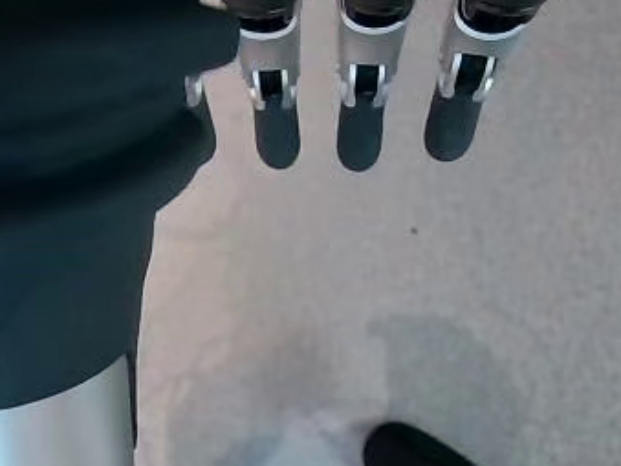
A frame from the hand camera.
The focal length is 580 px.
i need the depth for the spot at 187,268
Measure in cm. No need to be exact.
62 cm
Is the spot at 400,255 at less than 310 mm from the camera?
no
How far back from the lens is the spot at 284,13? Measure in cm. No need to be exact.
15 cm
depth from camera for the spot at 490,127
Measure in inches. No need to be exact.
23 in
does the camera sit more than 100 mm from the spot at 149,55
no
